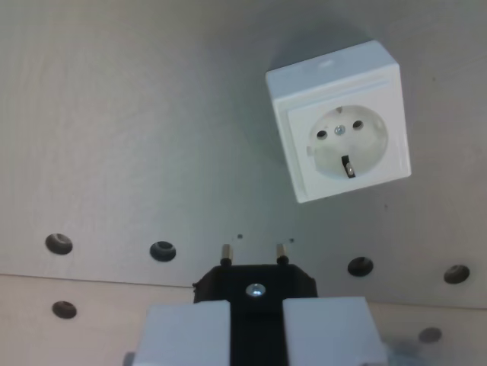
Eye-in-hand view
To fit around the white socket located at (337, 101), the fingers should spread 0.060 m.
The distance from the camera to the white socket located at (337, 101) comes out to 0.220 m.
